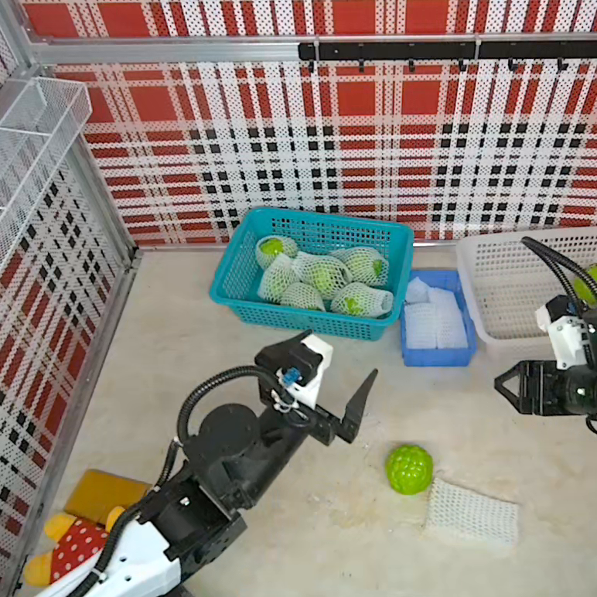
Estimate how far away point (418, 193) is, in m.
1.200
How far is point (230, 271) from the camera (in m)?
1.079
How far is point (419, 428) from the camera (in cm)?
95.0
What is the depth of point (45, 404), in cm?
98.3
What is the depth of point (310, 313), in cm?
104.2
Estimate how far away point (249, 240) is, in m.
1.158
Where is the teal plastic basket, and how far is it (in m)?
(236, 277), 1.102 m
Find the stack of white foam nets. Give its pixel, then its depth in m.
(433, 318), 1.058 m
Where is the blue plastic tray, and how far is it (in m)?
(448, 279), 1.124 m
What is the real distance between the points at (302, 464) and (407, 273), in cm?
38.8
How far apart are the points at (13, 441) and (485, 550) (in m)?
0.749
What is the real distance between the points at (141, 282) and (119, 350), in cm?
17.6
